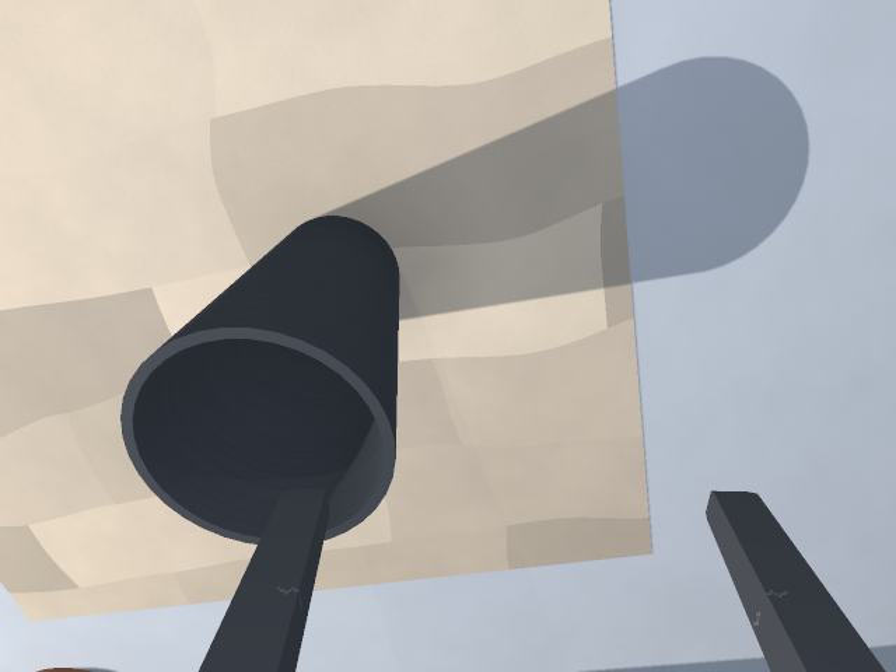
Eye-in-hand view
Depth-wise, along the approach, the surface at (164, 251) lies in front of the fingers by 16.4 centimetres.
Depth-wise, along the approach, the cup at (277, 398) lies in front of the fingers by 10.8 centimetres.
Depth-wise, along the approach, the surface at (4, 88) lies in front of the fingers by 16.5 centimetres.
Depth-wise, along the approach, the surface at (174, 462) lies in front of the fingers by 6.1 centimetres.
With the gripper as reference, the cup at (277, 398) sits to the left.
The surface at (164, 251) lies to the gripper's left.
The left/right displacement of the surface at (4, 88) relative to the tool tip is 17.1 centimetres left.
